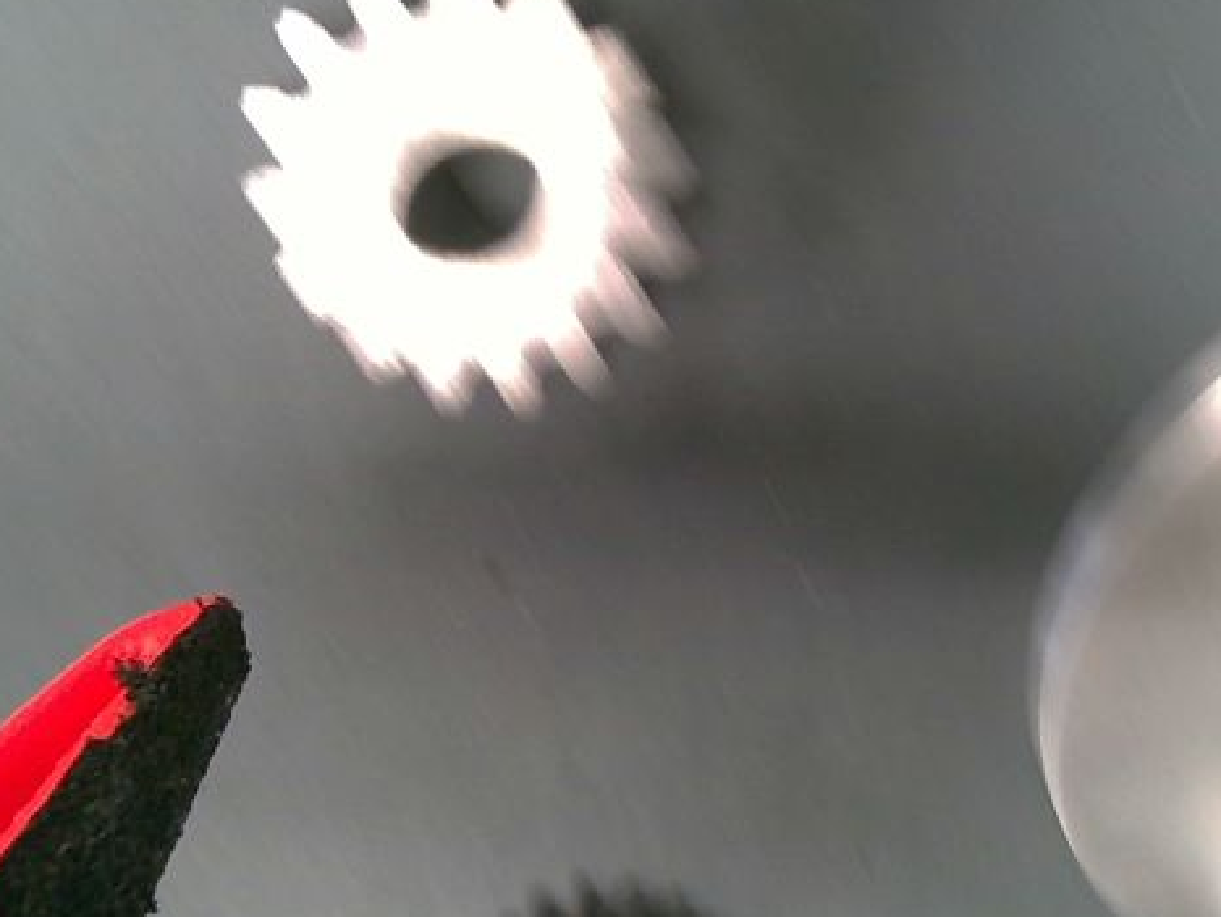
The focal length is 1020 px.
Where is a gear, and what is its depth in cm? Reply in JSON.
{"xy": [444, 79], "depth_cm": 11.1}
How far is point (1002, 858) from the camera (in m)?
0.166
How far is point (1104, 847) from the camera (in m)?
0.157
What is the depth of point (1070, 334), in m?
0.129
